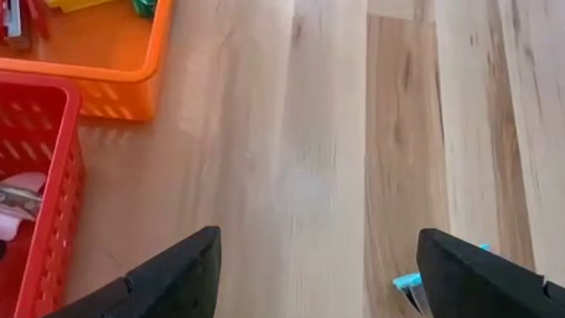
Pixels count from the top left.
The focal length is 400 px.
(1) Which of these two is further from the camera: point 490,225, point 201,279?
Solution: point 490,225
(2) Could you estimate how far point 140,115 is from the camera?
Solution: 189mm
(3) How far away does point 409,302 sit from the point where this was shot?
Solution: 178mm
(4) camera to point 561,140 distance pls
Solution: 226mm
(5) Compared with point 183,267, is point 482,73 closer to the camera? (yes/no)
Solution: no
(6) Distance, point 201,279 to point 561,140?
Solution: 228mm
